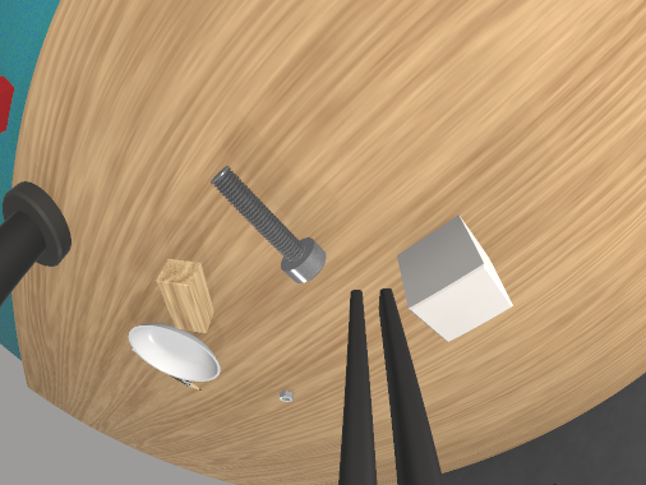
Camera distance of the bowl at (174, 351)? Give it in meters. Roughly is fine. Roughly 0.34 meters from the viewpoint.
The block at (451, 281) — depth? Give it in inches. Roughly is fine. Approximately 7 inches.
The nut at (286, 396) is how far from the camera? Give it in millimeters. The nut at (286, 396) sits about 382 millimeters away.
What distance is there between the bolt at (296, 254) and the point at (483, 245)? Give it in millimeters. About 144 millimeters apart.
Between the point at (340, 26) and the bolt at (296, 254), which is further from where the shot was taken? The bolt at (296, 254) is farther.
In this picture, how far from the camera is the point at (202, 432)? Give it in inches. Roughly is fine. It's about 21 inches away.
